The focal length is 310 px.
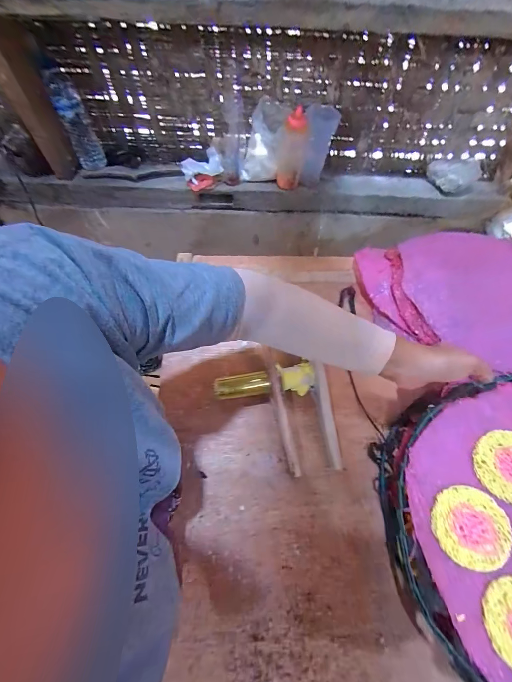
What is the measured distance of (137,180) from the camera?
82.3cm

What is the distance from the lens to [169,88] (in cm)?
71.3

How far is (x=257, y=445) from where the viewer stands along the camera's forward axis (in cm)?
47.2

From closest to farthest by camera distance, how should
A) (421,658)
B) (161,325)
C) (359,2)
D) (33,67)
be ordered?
(161,325) < (421,658) < (359,2) < (33,67)

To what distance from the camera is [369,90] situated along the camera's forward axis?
0.704 metres

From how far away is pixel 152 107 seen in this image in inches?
29.38

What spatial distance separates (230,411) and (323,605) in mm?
271

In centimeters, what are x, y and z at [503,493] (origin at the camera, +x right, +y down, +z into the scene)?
(28.5, 17.6, 36.1)

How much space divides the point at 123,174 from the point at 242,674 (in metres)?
0.991

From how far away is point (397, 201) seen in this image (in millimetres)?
836

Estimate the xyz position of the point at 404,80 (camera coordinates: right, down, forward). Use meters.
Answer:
(0.321, -0.565, 0.678)

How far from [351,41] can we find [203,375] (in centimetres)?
72.0

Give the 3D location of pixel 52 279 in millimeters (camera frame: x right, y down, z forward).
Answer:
(-133, -41, 206)

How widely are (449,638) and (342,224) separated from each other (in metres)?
0.871

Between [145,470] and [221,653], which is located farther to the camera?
[221,653]

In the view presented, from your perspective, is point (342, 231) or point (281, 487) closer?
point (281, 487)

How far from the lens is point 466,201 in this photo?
2.674 feet

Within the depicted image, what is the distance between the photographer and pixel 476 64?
25.48 inches

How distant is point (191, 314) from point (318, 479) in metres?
0.312

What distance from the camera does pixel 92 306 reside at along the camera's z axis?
219 millimetres

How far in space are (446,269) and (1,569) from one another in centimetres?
68.7

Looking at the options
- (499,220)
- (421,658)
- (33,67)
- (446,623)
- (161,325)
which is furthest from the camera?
(499,220)

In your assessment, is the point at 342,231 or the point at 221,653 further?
the point at 342,231
